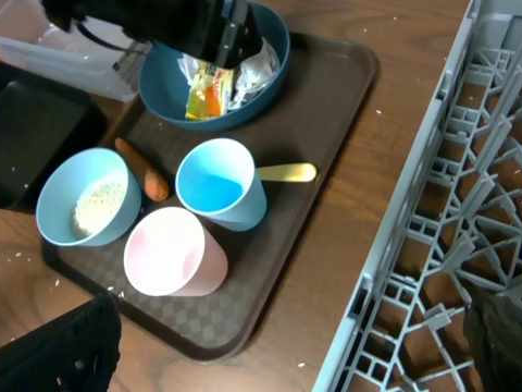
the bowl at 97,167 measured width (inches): 4.7
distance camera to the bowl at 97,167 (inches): 17.0
